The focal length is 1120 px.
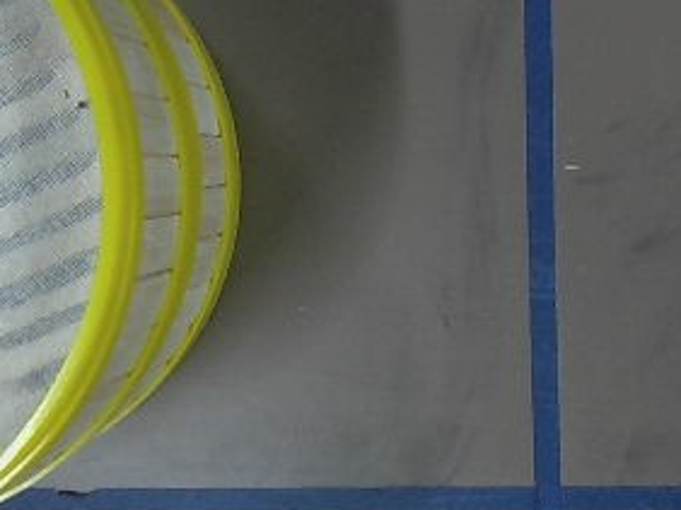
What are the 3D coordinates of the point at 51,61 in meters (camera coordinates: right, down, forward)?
(-0.085, -0.058, 0.343)

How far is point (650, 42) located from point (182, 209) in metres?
0.18

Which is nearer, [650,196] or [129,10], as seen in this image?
[129,10]

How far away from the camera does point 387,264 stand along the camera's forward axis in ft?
1.37

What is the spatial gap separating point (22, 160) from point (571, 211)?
0.19 m

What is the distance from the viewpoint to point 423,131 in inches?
16.20

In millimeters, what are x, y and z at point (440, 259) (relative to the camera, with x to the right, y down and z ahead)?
(37, 2, 414)

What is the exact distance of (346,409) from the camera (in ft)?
1.40

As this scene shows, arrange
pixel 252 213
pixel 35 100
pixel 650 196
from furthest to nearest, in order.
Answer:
1. pixel 252 213
2. pixel 650 196
3. pixel 35 100

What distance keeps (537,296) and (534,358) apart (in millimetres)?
23

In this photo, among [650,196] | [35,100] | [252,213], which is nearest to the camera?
[35,100]

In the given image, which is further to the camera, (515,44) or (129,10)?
(515,44)

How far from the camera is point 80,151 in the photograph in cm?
34.4

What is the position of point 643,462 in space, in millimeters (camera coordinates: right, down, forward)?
(112, 77, 407)

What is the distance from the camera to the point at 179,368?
435 millimetres

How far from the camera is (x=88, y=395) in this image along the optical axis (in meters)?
0.32

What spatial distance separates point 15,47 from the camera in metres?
0.34

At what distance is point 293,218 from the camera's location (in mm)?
423

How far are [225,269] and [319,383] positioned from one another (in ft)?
0.18

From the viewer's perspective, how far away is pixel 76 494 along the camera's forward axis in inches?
17.63

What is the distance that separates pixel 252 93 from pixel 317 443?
0.13 metres

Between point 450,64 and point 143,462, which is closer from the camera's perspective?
point 450,64

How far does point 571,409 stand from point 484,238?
0.07 meters
